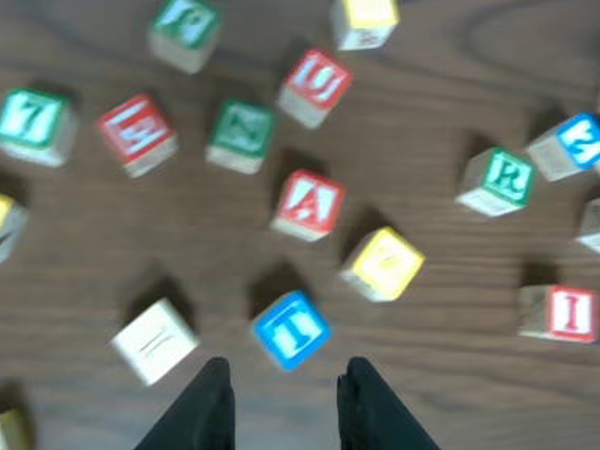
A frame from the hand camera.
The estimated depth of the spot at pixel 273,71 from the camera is 324 mm.
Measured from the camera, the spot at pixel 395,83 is 340 mm away.
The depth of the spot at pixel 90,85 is 299 mm.
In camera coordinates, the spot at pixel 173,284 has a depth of 290 mm.
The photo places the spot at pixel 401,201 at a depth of 327 mm.
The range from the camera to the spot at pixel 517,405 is 320 mm.
